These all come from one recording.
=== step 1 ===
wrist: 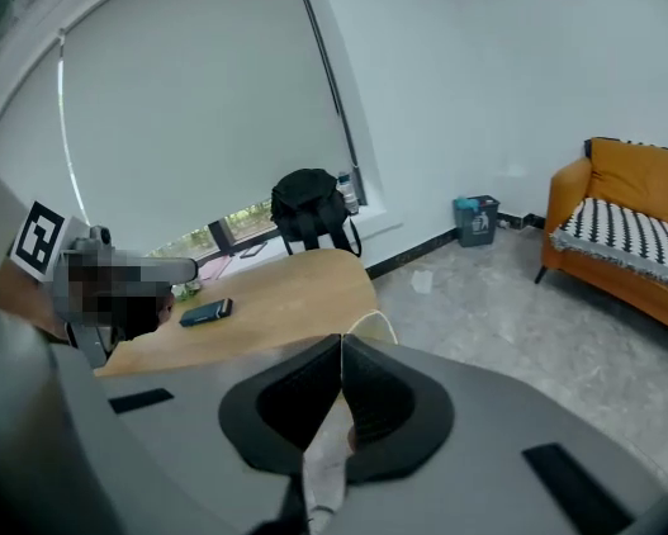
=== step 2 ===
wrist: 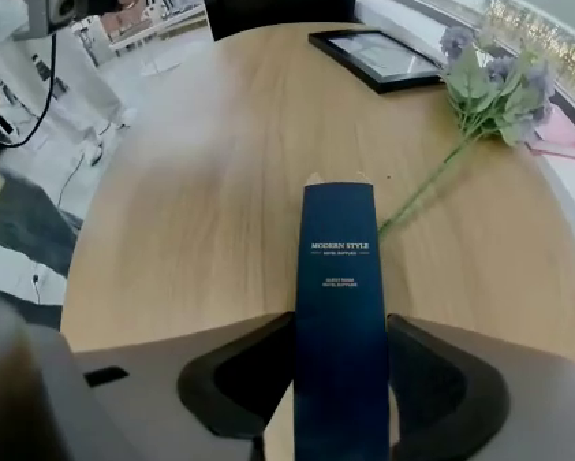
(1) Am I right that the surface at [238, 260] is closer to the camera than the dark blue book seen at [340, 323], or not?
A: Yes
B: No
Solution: B
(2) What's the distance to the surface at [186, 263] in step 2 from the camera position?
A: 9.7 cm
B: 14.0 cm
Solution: B
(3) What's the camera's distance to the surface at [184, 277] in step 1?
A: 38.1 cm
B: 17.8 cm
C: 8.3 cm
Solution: B
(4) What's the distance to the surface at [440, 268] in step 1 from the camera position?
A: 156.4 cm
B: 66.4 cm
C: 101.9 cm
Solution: C
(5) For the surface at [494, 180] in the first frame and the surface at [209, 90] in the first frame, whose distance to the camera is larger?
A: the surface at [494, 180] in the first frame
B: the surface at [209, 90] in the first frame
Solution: A
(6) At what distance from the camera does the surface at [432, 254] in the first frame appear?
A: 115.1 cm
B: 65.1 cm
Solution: A
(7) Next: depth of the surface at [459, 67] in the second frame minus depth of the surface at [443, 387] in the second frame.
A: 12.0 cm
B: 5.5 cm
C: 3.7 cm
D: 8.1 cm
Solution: D
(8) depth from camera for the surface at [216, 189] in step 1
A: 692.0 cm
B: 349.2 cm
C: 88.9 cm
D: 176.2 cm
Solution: C
